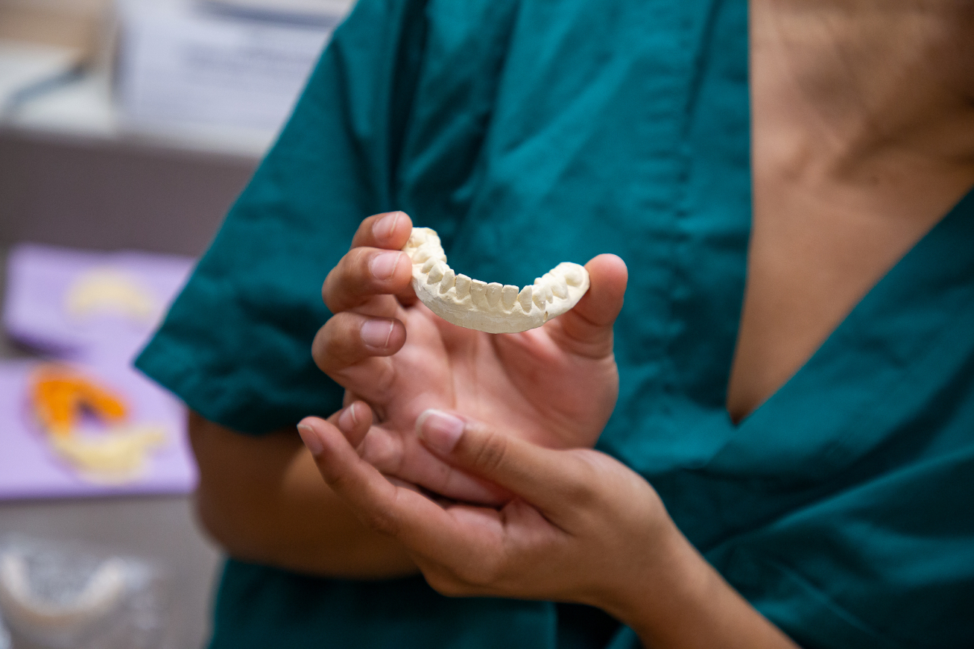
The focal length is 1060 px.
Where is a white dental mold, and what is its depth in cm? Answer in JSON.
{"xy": [490, 296], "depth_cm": 36.6}
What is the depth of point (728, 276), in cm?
44.9
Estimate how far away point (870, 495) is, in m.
0.45
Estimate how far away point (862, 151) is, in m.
0.46
